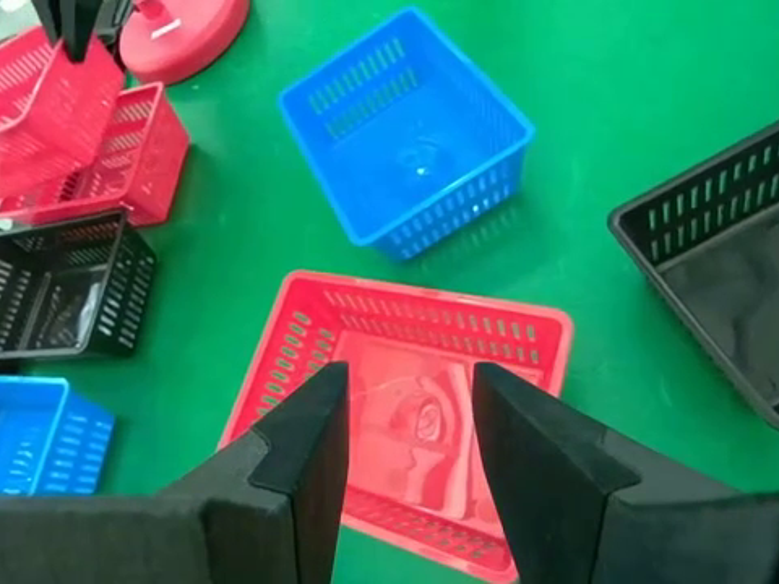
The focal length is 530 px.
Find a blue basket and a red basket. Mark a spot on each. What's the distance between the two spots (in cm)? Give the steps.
Blue basket: pixel (5, 437), depth ≈ 40.1 cm
Red basket: pixel (413, 334), depth ≈ 29.8 cm
Gap across the image ≈ 31.6 cm
Depth gap = 40.1 − 29.8 = 10.3 cm
Straight-line distance = √(gap across the image² + depth gap²) = √(31.6² + 10.3²) = 33.2 cm
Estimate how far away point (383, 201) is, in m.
0.362
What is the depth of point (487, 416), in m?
0.095
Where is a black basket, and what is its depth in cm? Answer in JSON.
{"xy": [752, 237], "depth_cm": 26.1}
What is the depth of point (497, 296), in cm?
30.3
